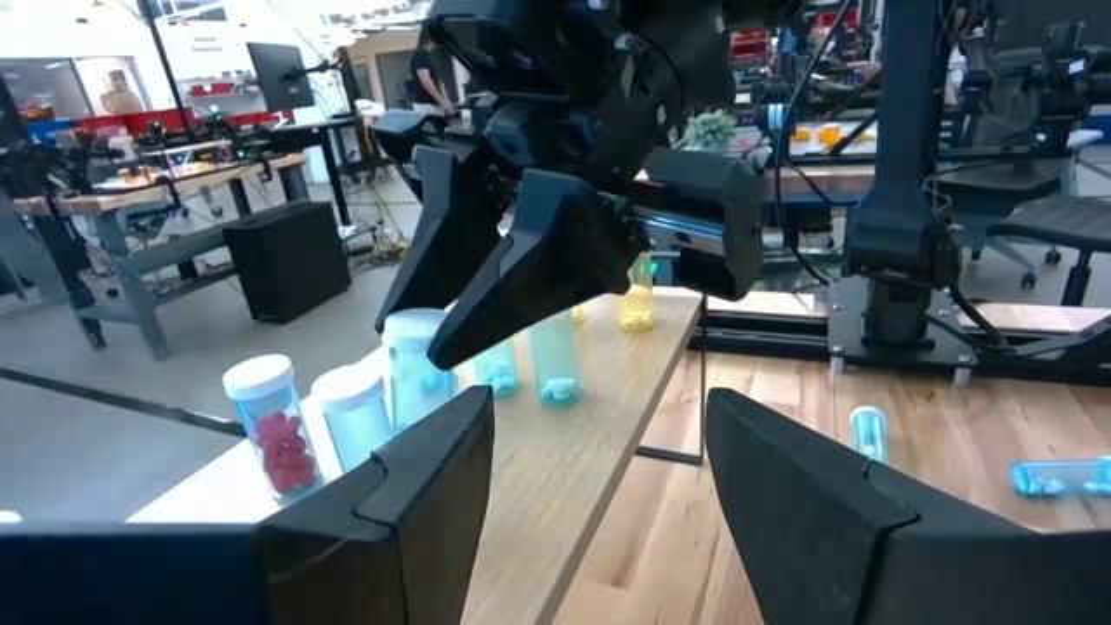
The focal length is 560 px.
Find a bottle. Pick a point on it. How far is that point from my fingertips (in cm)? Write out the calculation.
Where the fingertips would meet: pixel (611, 415), depth ≈ 11.0 cm
Bottle: pixel (552, 348), depth ≈ 29.0 cm
Forward = object depth - fingertip depth = 29.0 - 11.0 = 18.0 cm
Right of the fingertips ≈ -1.3 cm
Down from the fingertips ≈ -0.3 cm
Straight-line distance = √(forward² + right² + down²) = √(18.0² + (-1.3)² + (-0.3)²) = 18.0 cm
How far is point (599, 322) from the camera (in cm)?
38.2
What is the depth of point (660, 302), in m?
0.398
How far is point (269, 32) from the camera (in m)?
4.122
